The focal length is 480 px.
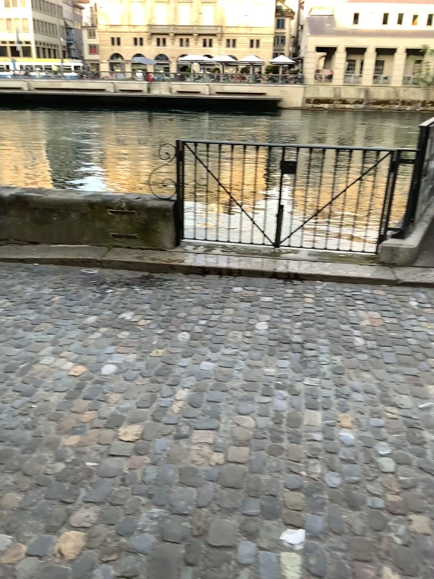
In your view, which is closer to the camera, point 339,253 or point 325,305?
point 325,305

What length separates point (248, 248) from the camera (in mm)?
4793

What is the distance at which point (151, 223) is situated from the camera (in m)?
4.76

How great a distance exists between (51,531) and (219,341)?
1651 millimetres

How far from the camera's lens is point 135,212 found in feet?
15.6

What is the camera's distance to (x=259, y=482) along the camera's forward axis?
1983mm

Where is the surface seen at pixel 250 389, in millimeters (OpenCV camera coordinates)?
(181, 554, 2645)

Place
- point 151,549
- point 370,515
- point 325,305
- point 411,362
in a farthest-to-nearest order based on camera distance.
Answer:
point 325,305
point 411,362
point 370,515
point 151,549

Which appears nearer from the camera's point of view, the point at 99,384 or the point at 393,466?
the point at 393,466

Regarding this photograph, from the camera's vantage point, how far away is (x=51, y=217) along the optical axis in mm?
4867

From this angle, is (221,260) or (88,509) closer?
(88,509)

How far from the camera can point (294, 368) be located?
2.85 metres

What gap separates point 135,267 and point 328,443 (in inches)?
111

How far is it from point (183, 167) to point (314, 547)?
3.80 m

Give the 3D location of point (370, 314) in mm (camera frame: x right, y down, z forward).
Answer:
(1136, 198, 3590)

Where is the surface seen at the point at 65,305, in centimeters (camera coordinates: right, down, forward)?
(-117, 13, 370)

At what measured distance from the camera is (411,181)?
14.5 ft

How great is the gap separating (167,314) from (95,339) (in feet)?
1.99

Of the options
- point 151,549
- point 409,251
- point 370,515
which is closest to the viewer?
point 151,549

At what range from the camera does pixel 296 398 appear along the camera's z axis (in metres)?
2.56

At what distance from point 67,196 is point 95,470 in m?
3.40

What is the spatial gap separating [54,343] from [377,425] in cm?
200

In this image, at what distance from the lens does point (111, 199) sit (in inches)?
188
